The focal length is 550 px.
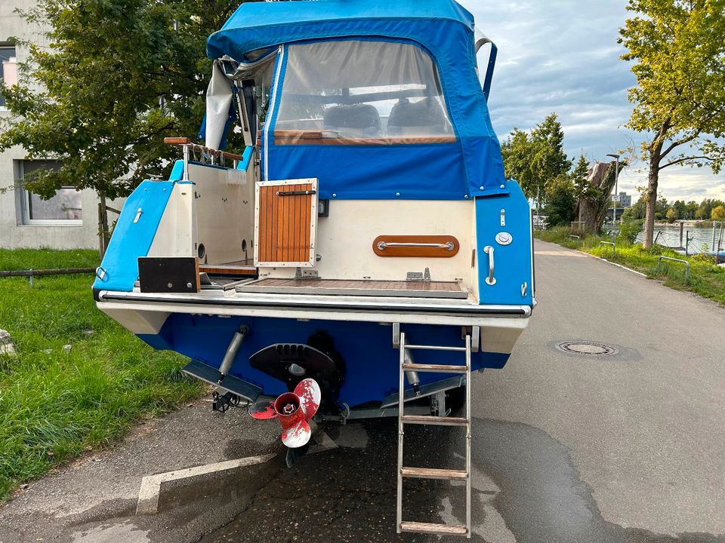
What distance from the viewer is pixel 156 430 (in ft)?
14.9

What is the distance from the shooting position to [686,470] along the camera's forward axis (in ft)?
13.1

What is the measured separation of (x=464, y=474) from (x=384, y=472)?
3.82 ft

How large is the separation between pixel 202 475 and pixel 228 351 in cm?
100

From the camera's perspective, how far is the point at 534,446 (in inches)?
174

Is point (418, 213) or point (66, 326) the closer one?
point (418, 213)

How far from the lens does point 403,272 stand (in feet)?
12.7

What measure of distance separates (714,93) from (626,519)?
12.6 metres

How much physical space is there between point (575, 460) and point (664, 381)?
2438 millimetres

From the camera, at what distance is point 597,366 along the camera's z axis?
6.50 m

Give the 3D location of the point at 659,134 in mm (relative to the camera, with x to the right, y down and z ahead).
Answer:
(8761, -4041, 16219)

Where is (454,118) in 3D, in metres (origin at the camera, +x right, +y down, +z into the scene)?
(0.62, -1.04, 3.74)

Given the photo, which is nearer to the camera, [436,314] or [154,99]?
[436,314]

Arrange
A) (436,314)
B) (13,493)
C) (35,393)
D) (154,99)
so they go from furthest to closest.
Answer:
(154,99) > (35,393) > (13,493) > (436,314)

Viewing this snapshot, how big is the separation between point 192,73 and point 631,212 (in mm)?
23041

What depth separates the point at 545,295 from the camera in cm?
1117

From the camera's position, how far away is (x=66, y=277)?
10.4m

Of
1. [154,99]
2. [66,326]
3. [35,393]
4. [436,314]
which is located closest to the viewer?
[436,314]

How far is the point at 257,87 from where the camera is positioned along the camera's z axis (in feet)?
15.8

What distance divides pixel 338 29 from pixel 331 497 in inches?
124

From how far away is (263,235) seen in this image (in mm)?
3779

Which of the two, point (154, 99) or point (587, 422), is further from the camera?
point (154, 99)

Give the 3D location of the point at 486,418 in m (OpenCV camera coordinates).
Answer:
(1.11, 1.32, 4.93)
